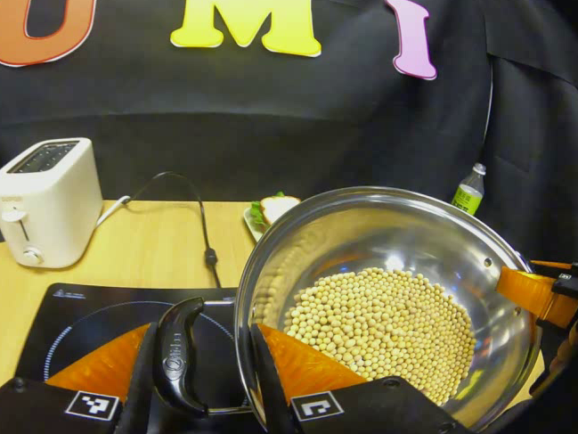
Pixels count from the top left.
Checking the spot at pixel (291,143) against the steel pot located at (385,232), the farther from the camera turns out to be the spot at pixel (291,143).
The spot at pixel (5,169) is at a depth of nine inches.
The range from the camera to the spot at pixel (256,124) is twenty-four inches.
The estimated depth of the spot at pixel (18,298) from the camera is nine inches.
The black induction cooktop located at (100,316) sits nine inches from the camera.
Seen from the camera, the white toaster located at (46,200) lies at a depth of ten inches.
